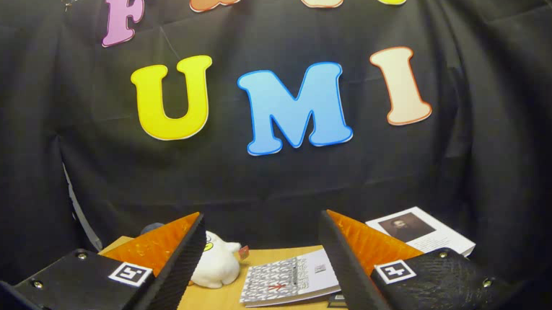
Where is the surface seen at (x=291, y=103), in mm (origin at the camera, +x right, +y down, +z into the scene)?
(51, -184, 726)

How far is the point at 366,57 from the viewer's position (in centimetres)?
69.6

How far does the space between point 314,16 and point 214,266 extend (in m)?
0.918

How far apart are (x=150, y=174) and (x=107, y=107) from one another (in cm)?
36.7

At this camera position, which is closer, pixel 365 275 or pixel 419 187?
pixel 365 275

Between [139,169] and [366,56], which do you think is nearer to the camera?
[366,56]

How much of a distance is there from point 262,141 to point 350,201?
37.1cm

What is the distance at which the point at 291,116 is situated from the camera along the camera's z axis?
2.400ft

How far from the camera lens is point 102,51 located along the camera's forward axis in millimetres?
731

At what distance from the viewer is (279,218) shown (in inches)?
30.85

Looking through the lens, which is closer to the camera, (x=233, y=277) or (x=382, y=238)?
(x=382, y=238)

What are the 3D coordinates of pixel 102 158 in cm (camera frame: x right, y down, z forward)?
(-72.6, 4.6, 80.6)

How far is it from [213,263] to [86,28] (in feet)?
4.127

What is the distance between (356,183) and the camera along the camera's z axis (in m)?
0.746

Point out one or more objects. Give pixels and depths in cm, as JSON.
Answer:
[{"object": "patterned booklet", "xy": [289, 279], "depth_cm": 44.8}, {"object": "white plush toy", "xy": [217, 263], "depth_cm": 49.5}]

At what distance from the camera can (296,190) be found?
765 mm

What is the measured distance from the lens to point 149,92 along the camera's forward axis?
75.4cm

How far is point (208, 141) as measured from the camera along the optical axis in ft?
2.520
